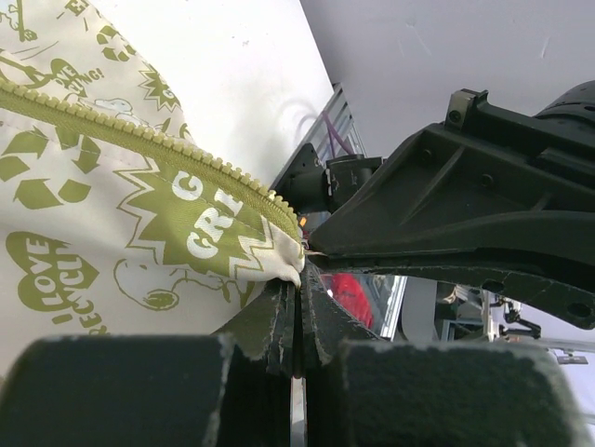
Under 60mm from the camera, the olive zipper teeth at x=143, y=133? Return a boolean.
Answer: False
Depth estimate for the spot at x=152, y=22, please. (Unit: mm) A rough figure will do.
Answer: 366
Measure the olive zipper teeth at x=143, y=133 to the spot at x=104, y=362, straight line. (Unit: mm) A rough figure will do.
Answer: 99
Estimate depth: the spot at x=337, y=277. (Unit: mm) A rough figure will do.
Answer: 682
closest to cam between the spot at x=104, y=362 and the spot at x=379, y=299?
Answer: spot at x=104, y=362
